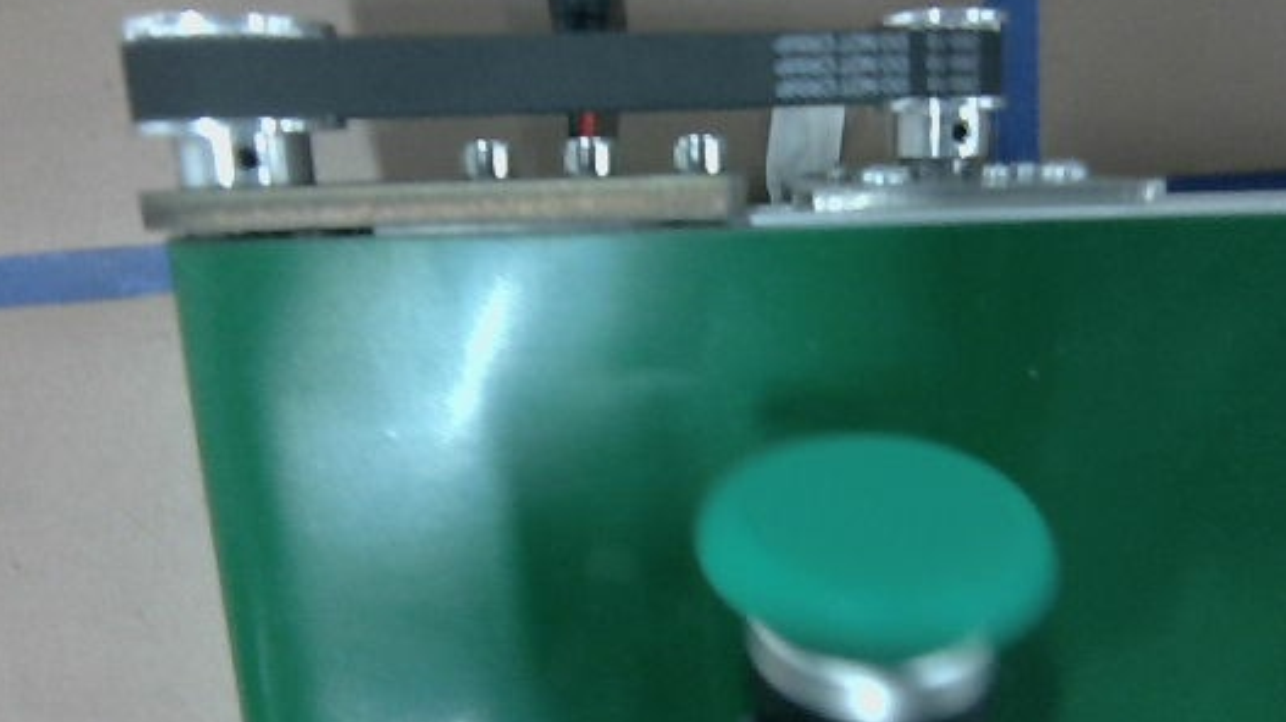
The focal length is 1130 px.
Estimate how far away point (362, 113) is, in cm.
15.1
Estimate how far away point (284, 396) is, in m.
0.15
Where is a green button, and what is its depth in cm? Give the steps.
Location: (865, 545)
Edges: (696, 548), (1052, 548)
Size in pixels = 1052 - 696 = 356 px
Actual size ≈ 3.9 cm
Depth = focal length × actual size / size in pixels = 1130 × 3.9 / 356 = 12.4 cm
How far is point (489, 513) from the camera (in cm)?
15.9
